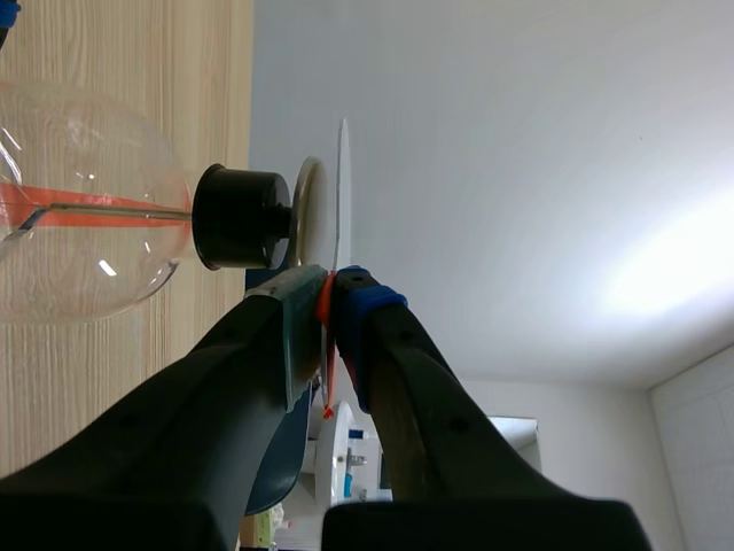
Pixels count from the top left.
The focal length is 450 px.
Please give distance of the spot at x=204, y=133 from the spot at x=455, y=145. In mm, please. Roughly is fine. roughly 873 millimeters
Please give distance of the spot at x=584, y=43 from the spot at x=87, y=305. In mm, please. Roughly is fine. roughly 1071 millimeters
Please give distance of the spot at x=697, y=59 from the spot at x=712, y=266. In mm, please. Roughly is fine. roughly 861 millimeters
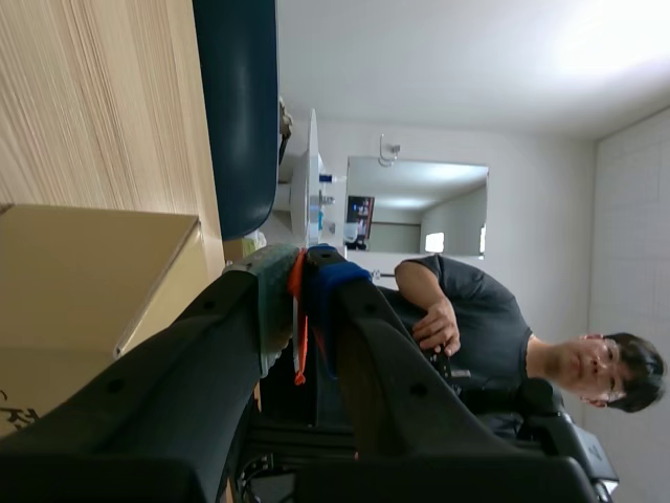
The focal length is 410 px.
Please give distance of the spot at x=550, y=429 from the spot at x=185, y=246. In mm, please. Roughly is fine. roughly 900 millimeters
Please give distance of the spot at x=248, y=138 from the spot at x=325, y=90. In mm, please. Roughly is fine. roughly 1728 millimeters
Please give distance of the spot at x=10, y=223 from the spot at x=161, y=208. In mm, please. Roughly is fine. roughly 199 millimeters
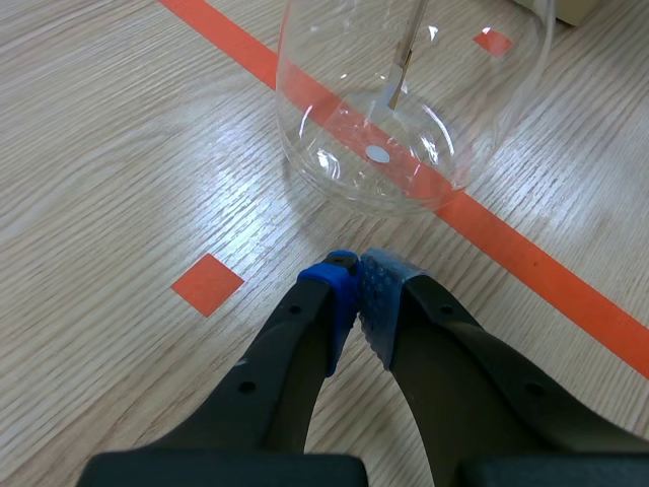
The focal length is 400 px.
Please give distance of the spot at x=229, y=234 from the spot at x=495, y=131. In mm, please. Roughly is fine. roughly 143 millimeters
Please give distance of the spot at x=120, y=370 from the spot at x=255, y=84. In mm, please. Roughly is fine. roughly 147 millimeters
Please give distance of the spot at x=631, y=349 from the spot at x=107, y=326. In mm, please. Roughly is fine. roughly 204 millimeters
